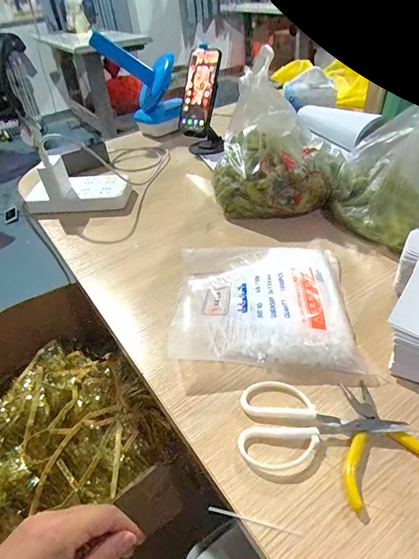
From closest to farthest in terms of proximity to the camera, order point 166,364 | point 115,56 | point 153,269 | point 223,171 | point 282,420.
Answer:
1. point 282,420
2. point 166,364
3. point 153,269
4. point 223,171
5. point 115,56

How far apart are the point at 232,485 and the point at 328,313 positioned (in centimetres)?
20.2

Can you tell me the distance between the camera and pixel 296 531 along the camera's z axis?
0.285 m

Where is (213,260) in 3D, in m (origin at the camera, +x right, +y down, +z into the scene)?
(0.005, -0.027, 0.522)

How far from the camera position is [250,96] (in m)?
0.580

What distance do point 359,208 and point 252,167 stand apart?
0.565ft

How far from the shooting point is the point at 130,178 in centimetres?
74.4

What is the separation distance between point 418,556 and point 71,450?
0.688 m

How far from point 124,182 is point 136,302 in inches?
12.74

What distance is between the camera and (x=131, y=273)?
544 millimetres

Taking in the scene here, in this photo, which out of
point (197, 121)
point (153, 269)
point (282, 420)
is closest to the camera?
point (282, 420)

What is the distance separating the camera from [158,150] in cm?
89.5

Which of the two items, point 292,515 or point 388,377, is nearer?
point 292,515

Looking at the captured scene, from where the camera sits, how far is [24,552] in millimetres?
273

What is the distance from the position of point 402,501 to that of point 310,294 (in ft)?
0.701

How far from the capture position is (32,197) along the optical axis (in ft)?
2.234

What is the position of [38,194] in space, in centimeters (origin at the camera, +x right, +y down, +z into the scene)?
(-31.3, -15.6, 67.9)

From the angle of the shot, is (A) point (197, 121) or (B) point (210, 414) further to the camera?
(A) point (197, 121)

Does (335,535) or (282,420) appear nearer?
(335,535)

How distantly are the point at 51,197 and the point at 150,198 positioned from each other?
0.179 metres

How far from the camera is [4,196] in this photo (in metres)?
2.346

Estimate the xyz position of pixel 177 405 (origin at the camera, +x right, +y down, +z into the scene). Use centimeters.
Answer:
(-3.3, 12.7, 37.5)

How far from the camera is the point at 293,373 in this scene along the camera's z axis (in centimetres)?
38.5
